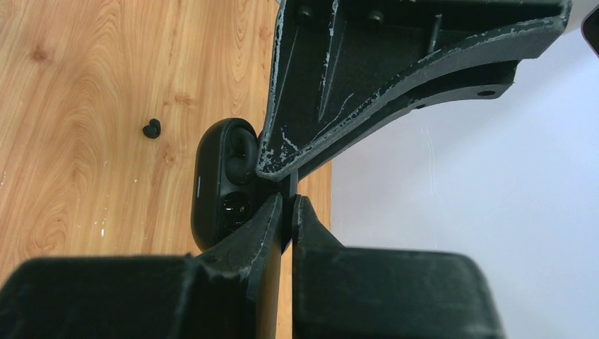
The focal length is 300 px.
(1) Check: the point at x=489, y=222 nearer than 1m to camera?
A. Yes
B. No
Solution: A
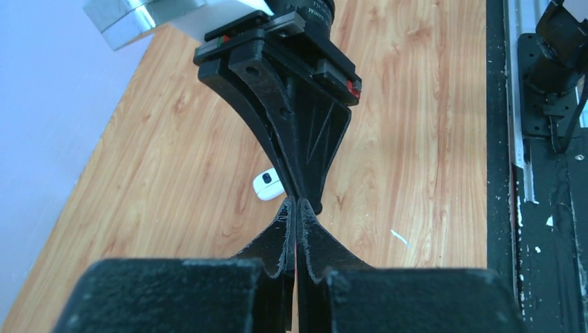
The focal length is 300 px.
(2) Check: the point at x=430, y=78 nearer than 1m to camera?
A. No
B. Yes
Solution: B
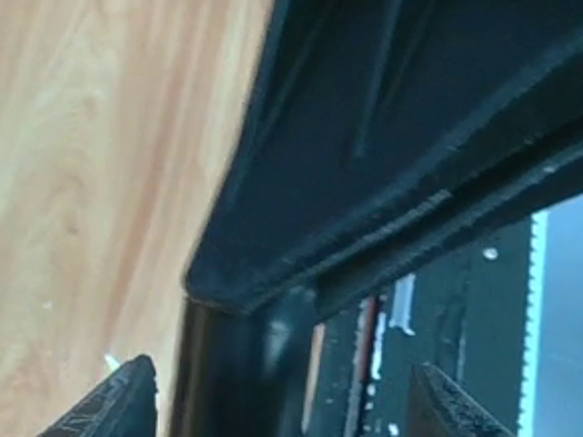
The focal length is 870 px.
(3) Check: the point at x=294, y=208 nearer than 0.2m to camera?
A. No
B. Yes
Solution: B
